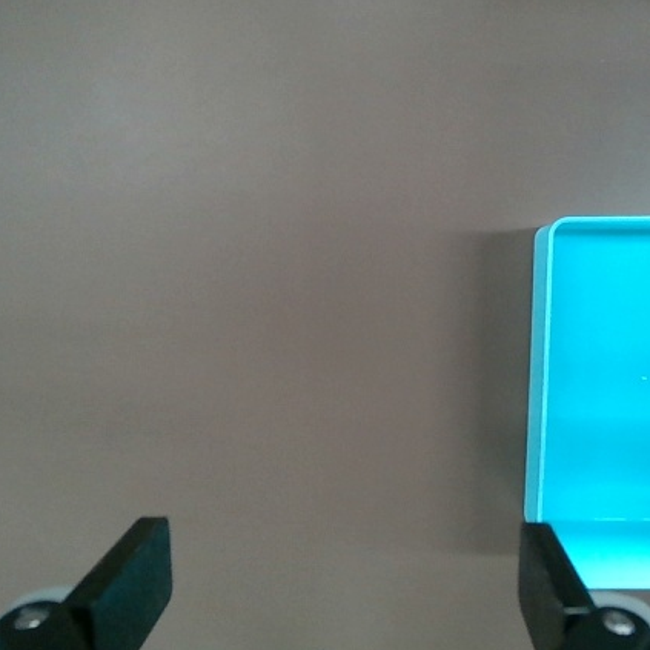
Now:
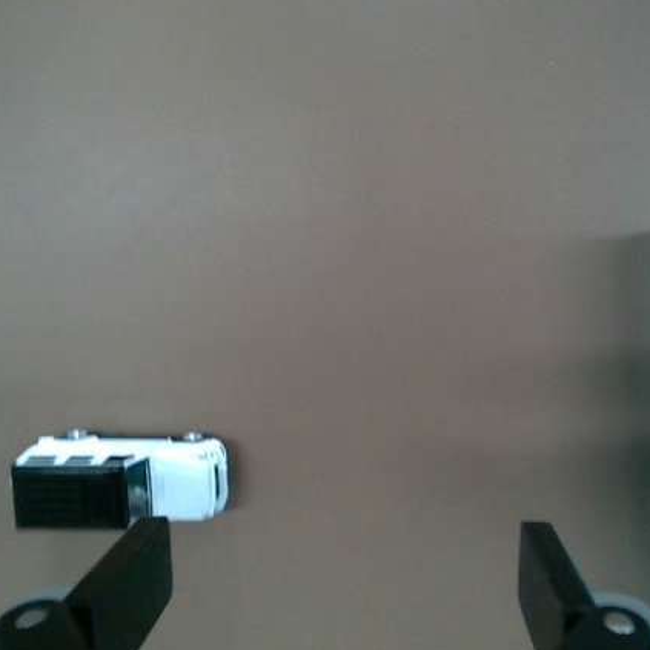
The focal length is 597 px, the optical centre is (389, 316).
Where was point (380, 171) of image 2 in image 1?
[328, 172]
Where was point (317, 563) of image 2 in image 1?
[261, 430]
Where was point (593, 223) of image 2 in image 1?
[467, 223]
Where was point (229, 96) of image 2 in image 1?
[231, 108]
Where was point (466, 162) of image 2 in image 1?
[386, 172]
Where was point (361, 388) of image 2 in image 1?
[302, 316]
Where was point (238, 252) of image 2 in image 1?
[228, 216]
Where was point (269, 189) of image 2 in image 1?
[252, 175]
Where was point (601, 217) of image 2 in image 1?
[472, 219]
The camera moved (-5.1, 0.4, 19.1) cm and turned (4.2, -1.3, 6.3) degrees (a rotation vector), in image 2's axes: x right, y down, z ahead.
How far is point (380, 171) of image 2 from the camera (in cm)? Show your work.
Match in image 1: (328, 172)
Lens distortion: small
With the camera's turn undone = (328, 172) rotated by (-4.2, 1.3, -6.3) degrees = (330, 224)
Shift in y = 224 - 171 = 53 px
Pixels from centre = 224 - 316 = -92 px
Depth = (focal length · move down - pixels from centre · move ahead) / shift = (597 · 0.4 - (-92) · 19.1) / 53 = (238.8 - (-1757.2)) / 53 = 1996 / 53 = 37.7 cm
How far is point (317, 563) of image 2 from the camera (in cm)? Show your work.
Match in image 1: (261, 430)
Lens distortion: small
With the camera's turn undone = (261, 430) rotated by (-4.2, 1.3, -6.3) degrees = (289, 488)
Shift in y = 488 - 563 = -75 px
Pixels from centre = 488 - 316 = 172 px
Depth = (focal length · move down - pixels from centre · move ahead) / shift = (597 · 0.4 - 172 · 19.1) / (-75) = (238.8 - 3285.2) / (-75) = -3046.4 / (-75) = 40.6 cm
